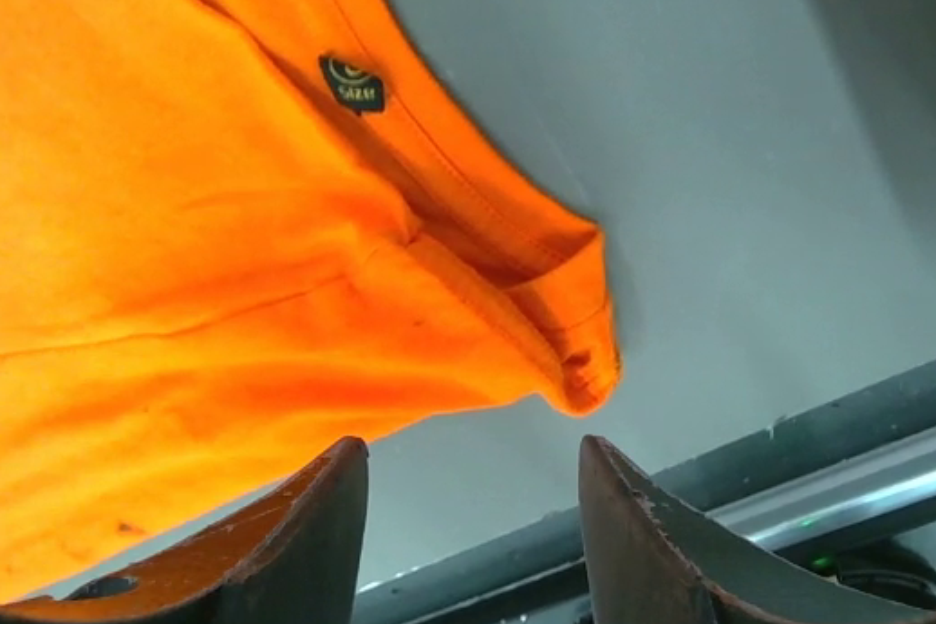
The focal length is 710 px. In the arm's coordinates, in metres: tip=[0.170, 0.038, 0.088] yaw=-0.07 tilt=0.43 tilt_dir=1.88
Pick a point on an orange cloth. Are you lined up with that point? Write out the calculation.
Orange cloth: at (190, 274)
Going straight down, the gripper lands at: (508, 331)
Offset right in the image: about -0.104 m
Offset up in the image: about 0.005 m
Image right, in the arm's axes = (cos(yaw), sin(yaw)) = (cos(-0.07), sin(-0.07)) = (0.998, -0.070)
Image up, in the arm's axes = (-sin(yaw), cos(yaw)) = (0.070, 0.998)
Move = offset right * image right + offset up * image up = -0.104 * (0.998, -0.070) + 0.005 * (0.070, 0.998) = (-0.103, 0.012) m
Target = tip + move = (0.170, 0.038) + (-0.103, 0.012) = (0.067, 0.050) m
Distance to move = sqrt((-0.103)^2 + 0.012^2) = 0.104 m
Lined up (within 0.02 m)? 0.104 >= 0.02, so no
